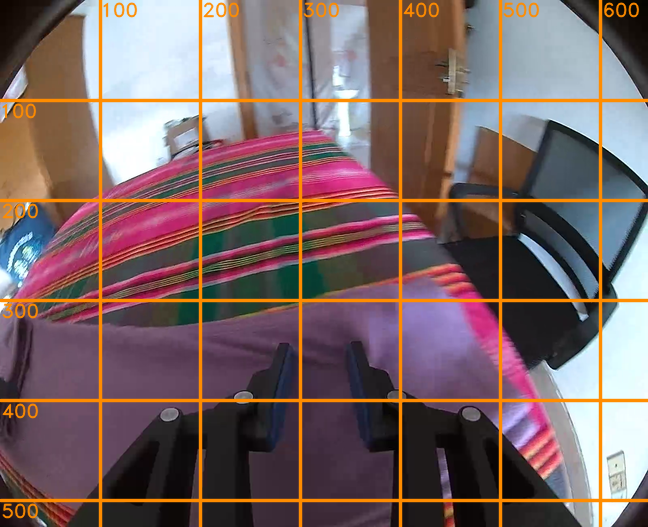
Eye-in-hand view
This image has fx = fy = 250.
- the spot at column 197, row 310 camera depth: 17.4 cm
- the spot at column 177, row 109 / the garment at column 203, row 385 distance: 154.6 cm
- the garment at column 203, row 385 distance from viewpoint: 12.5 cm
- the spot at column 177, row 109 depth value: 97.8 cm
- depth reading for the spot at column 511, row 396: 9.5 cm
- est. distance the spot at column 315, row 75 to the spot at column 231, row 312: 175.2 cm
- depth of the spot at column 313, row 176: 32.7 cm
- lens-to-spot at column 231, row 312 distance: 17.1 cm
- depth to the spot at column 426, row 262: 19.0 cm
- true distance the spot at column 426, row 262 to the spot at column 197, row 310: 18.5 cm
